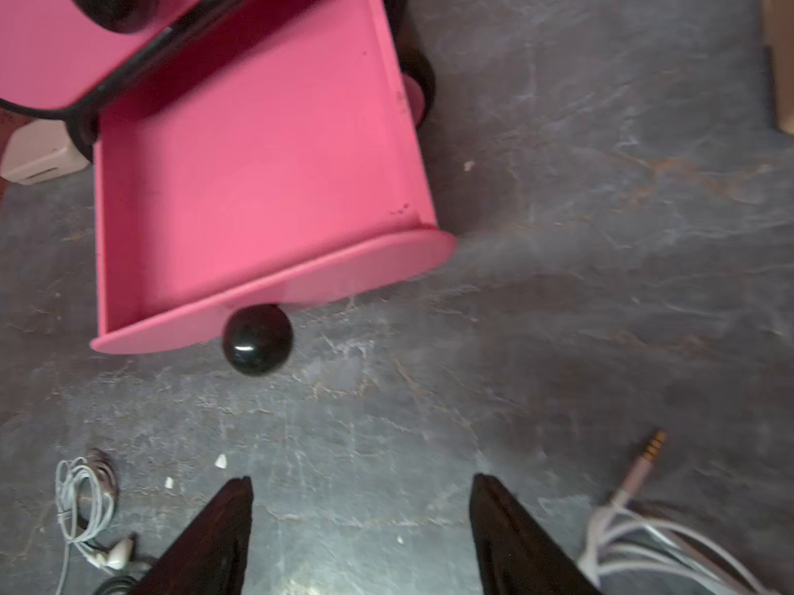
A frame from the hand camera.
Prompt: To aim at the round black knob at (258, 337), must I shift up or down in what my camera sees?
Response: Up

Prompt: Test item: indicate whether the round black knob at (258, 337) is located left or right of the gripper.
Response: Left

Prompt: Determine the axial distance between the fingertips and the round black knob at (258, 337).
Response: 0.06 meters

